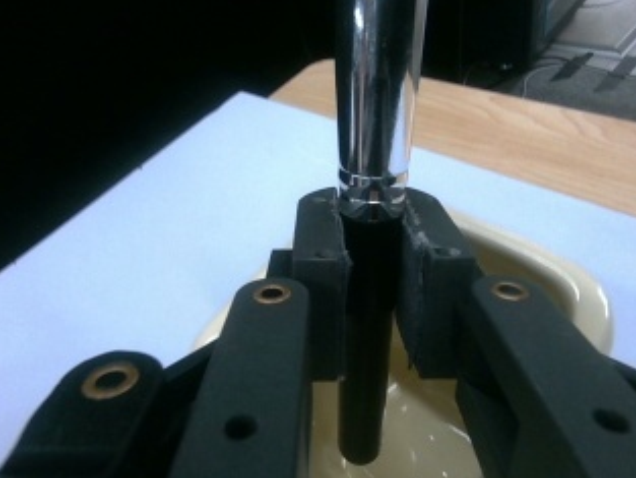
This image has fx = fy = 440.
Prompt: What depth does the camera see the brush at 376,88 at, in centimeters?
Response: 8.1 cm from the camera.

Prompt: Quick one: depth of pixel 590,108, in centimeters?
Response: The depth is 120.2 cm.

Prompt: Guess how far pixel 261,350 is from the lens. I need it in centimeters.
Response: Depth: 6.2 cm.

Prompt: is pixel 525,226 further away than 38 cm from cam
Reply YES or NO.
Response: NO

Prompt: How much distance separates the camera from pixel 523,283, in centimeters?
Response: Its depth is about 7.6 cm.

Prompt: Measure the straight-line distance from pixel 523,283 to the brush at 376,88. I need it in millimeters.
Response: My estimate is 44 mm.

